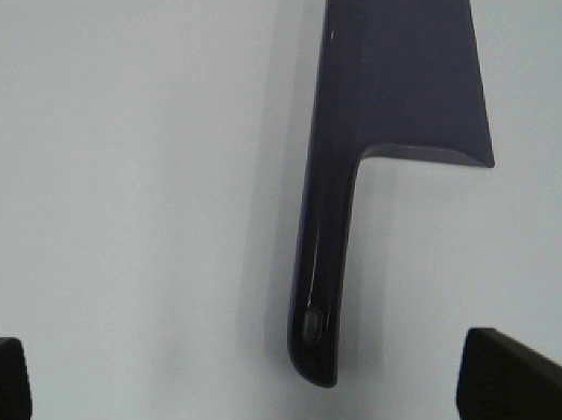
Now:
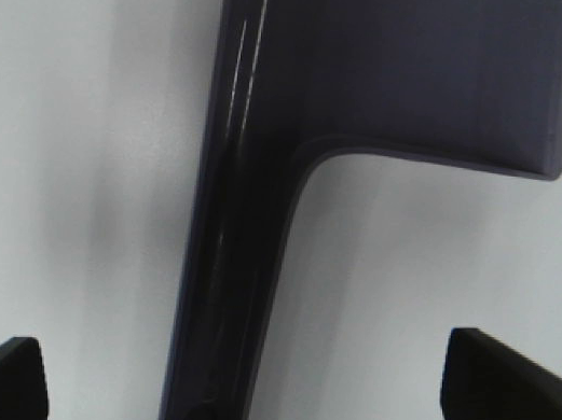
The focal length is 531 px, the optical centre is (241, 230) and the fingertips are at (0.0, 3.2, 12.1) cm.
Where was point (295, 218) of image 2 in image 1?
[354, 193]
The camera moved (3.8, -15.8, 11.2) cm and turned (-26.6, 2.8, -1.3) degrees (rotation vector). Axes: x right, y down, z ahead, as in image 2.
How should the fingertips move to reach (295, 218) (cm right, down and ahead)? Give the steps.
Match in image 1: (354, 193)
Lens distortion: small
Without the rotation = (354, 193) rotated by (26.6, -2.8, 1.3) degrees = (346, -79)
Parallax in y = -79 - 218 = -297 px
Pixels from centre = -79 - 230 = -309 px
Depth = (focal length × move down - pixels from centre × move ahead) / parallax = (531 × (-15.8) - (-309) × 11.2) / (-297) = (-8389.8 - (-3460.8)) / (-297) = -4929 / (-297) = 16.6 cm
Right of the camera = (x - centre x) × depth / focal length = (295 - 241) × 16.6 / 531 = 1.7 cm
Down from the camera = (y - centre y) × depth / focal length = (218 - 230) × 16.6 / 531 = -0.4 cm
Offset = (right, down, depth) - fingertips = (1.7, -0.4, 16.6) - (0.0, 3.2, 12.1) = (1.7, -3.6, 4.5) cm
Between the fingers? no
